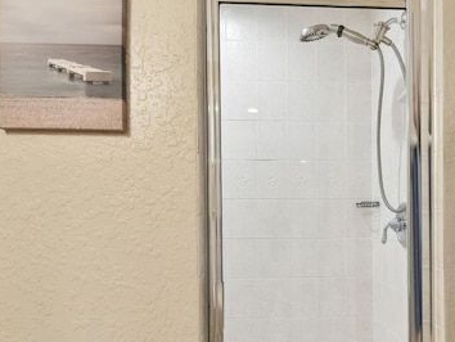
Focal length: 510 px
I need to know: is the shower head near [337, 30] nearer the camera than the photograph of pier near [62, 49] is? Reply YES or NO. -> NO
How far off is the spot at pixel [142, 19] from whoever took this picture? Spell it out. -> One thousand one hundred eighty-seven millimetres
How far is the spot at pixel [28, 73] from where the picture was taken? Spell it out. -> One thousand one hundred forty millimetres
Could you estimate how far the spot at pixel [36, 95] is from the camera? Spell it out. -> One thousand one hundred forty-four millimetres
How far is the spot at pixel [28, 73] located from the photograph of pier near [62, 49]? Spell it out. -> Ninety-three millimetres
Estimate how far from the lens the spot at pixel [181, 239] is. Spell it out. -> One thousand one hundred ninety-nine millimetres
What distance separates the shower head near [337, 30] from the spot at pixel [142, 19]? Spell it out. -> Five hundred twenty-three millimetres
